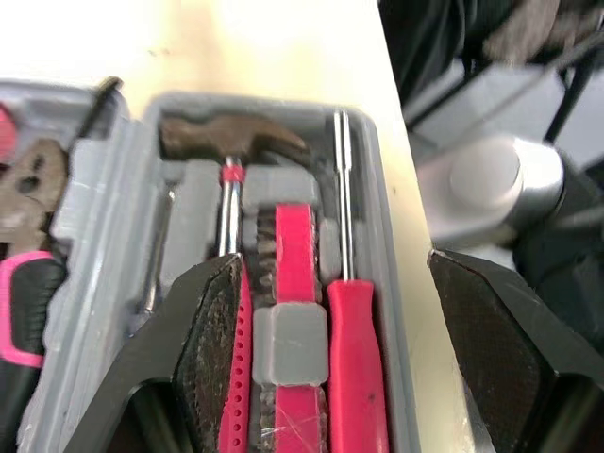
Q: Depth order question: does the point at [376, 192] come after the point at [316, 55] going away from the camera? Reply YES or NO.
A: NO
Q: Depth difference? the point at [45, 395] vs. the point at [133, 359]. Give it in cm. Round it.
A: 6 cm
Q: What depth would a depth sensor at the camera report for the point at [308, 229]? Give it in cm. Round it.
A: 16 cm
